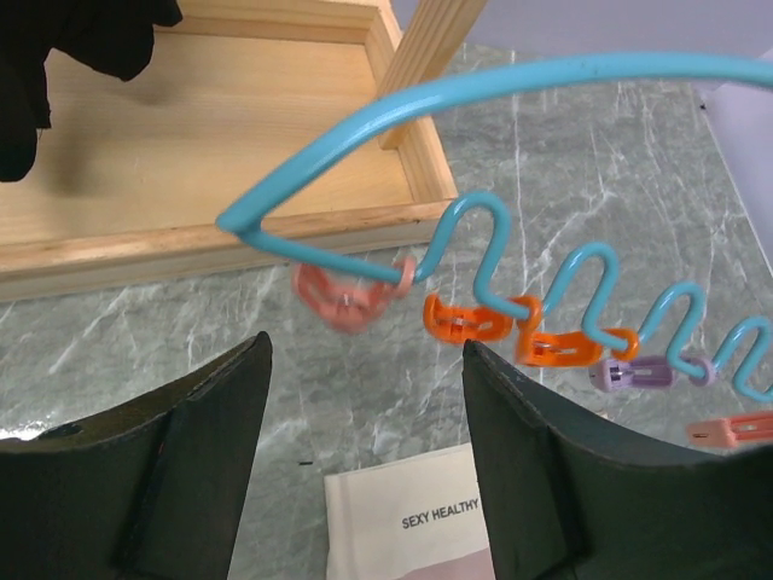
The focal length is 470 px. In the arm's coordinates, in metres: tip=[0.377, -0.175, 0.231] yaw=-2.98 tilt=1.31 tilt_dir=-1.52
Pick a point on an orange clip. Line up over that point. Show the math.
Orange clip: at (449, 326)
Spot straight below the gripper: (266, 428)
Offset right in the picture ≈ 0.039 m
Offset up in the picture ≈ 0.018 m
Picture right, in the arm's axes = (cos(yaw), sin(yaw)) = (cos(-2.98), sin(-2.98)) = (-0.987, -0.161)
Picture up, in the arm's axes = (-sin(yaw), cos(yaw)) = (0.161, -0.987)
Move = offset right * picture right + offset up * picture up = 0.039 * (-0.987, -0.161) + 0.018 * (0.161, -0.987) = (-0.036, -0.024) m
New position = tip + move = (0.377, -0.175) + (-0.036, -0.024) = (0.341, -0.199) m
Distance to move = sqrt((-0.036)^2 + (-0.024)^2) = 0.043 m
Lined up before moving (within 0.02 m)? 0.043 >= 0.02, so no
